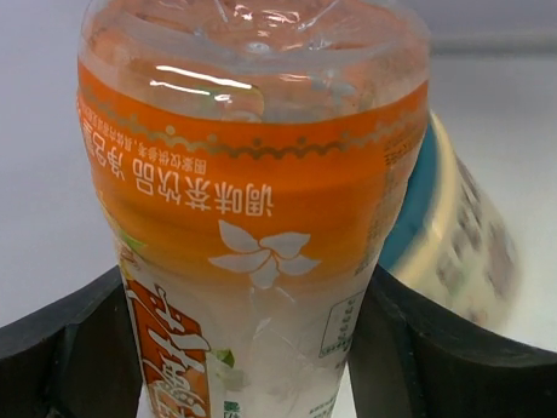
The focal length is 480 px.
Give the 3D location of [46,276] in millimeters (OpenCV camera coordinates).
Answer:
(-285, 83, 580)

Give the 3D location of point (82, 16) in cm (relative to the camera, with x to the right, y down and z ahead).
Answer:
(-22.6, -22.3, 53.7)

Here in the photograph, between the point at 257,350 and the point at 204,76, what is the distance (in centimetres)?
5.6

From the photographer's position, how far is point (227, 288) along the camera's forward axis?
3.40 inches

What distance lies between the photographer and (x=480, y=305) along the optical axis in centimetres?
44.5

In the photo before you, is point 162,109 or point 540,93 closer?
point 162,109

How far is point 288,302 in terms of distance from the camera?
0.299 ft

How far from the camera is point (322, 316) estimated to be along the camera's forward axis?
0.098 meters

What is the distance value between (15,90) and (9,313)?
0.857 ft

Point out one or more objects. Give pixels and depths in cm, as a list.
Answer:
- bottle (252,204): 7.5 cm

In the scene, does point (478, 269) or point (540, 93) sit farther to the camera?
point (540, 93)

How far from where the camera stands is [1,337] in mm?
80

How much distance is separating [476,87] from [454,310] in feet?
1.211

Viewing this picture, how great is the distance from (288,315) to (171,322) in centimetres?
2.4

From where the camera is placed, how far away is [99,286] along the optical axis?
0.354 ft

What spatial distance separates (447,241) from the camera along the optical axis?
36.2 centimetres

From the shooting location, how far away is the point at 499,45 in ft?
2.181

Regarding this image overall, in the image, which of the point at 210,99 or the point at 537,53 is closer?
the point at 210,99
